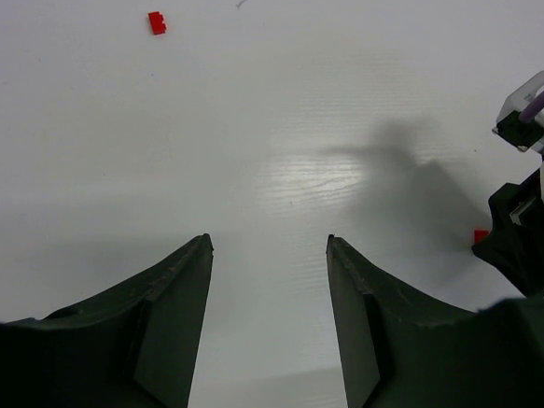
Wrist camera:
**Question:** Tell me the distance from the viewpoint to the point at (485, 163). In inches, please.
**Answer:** 13.8 in

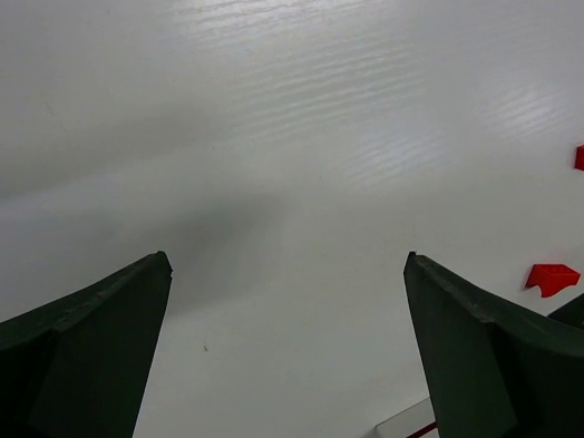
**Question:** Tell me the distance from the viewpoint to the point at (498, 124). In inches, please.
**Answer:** 9.8 in

